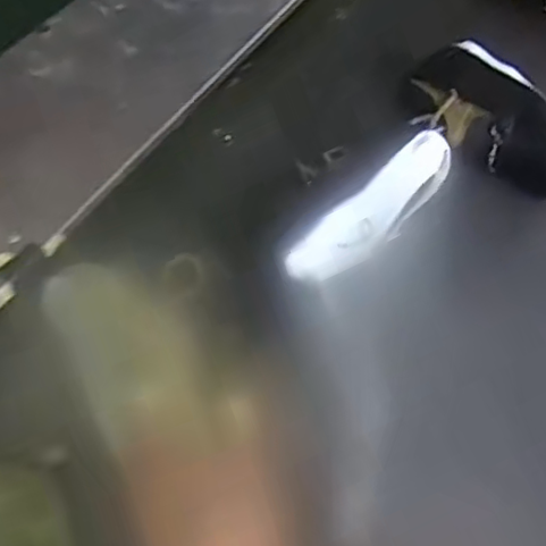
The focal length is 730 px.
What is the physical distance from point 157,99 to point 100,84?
66mm

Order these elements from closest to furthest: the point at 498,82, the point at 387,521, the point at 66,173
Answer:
the point at 387,521 → the point at 66,173 → the point at 498,82

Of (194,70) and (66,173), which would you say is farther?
(194,70)

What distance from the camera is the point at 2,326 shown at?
0.65m

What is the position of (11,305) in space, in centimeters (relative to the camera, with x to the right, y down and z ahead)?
(-23.6, 2.9, 66.5)

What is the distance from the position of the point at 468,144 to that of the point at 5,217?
1.629ft

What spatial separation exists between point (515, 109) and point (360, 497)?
445mm

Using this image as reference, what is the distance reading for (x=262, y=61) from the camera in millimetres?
881

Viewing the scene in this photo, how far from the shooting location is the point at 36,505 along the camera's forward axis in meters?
0.57

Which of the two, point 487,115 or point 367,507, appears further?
point 487,115

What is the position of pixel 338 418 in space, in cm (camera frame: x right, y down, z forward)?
(6.1, 13.4, 67.8)

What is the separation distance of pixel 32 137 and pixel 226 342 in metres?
0.30

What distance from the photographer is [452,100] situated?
2.727 feet

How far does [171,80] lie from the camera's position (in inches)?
32.99

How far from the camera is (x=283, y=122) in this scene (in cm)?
86.3

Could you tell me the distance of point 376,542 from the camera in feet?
2.11

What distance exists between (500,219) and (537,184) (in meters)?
0.07

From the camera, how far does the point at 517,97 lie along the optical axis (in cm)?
79.1

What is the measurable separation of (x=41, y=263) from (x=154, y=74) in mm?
285

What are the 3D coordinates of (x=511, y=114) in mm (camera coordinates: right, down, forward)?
(264, -176, 795)

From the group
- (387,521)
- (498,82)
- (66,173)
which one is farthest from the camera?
(498,82)

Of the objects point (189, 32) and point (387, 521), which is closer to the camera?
point (387, 521)

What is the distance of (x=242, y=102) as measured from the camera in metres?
0.85
